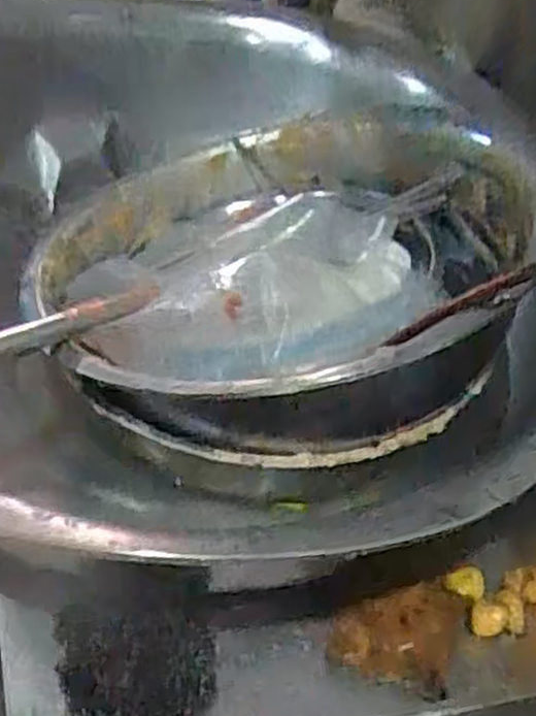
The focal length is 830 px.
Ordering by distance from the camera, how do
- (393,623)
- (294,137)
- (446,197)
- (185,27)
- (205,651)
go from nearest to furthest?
(205,651)
(393,623)
(446,197)
(294,137)
(185,27)

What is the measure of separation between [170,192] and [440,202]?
22.8cm

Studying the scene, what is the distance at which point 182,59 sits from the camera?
0.91m

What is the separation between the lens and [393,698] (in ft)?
1.62

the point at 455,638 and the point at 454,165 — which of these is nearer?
the point at 455,638

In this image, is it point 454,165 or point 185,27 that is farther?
point 185,27

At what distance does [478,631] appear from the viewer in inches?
21.10

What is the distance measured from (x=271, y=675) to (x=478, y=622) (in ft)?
0.47

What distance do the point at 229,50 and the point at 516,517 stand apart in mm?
570

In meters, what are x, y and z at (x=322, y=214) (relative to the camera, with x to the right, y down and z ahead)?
(0.043, -0.108, 0.684)

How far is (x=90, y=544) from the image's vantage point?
0.37 m

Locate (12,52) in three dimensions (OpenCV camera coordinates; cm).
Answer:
(-26.1, -30.3, 91.6)

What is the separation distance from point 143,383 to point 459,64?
0.64 meters

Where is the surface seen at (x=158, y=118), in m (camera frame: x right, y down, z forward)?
(-0.119, -0.250, 0.958)

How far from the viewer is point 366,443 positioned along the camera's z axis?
51.1cm

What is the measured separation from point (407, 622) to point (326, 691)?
71 mm

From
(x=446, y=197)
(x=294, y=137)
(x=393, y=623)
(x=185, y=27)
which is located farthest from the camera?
(x=185, y=27)

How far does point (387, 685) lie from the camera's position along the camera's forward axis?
501 mm

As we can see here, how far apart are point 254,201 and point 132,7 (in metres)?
0.24

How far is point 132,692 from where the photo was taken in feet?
1.51

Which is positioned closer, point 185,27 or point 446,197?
point 446,197

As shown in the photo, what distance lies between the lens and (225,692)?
1.625ft

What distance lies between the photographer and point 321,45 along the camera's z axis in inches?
35.66
